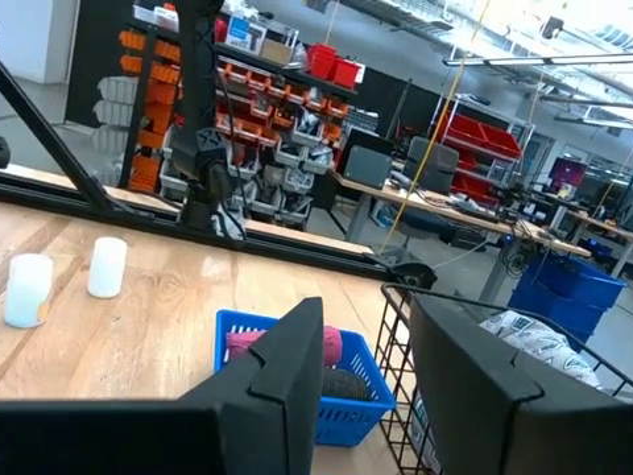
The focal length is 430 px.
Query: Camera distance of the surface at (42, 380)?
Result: Somewhere near 345 mm.
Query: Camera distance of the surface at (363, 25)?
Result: Somewhere near 4475 mm.
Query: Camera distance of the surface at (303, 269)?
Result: Somewhere near 731 mm.
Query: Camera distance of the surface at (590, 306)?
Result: Somewhere near 2808 mm.
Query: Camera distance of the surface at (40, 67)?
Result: Somewhere near 3755 mm.
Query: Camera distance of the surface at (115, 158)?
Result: Somewhere near 2516 mm.
